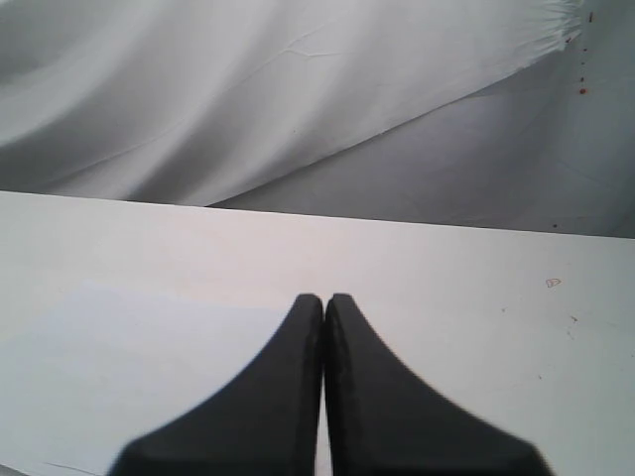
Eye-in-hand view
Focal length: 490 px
Prompt: Identify the one closer to the camera: the spot at pixel (505, 104) or the paper seen at (120, 368).
Response: The paper seen at (120, 368).

Prompt: Identify the one closer to the camera: the spot at pixel (589, 92) or the spot at pixel (37, 146).
Response: The spot at pixel (589, 92).

Prompt: Identify the one closer to the camera: the spot at pixel (144, 167) or the spot at pixel (368, 389).
Response: The spot at pixel (368, 389).

Prompt: Identify the one closer to the camera: the spot at pixel (233, 94) or the spot at pixel (622, 430).
Response: The spot at pixel (622, 430).

Prompt: So how far is the paper seen at (120, 368) from the spot at pixel (622, 430), in inches? Roughly is fine. Write numbers in words.
Response: Sixteen inches.

Prompt: How far is it from the spot at pixel (233, 94) over to the spot at pixel (505, 104), in inches? Roughly is fine. Write numbers in words.
Response: Twenty-one inches.

Prompt: What is the Euclidean distance between the spot at pixel (144, 167) and the spot at pixel (589, 92), in inches? Roughly is fine. Write numbers in words.
Response: Thirty-seven inches.

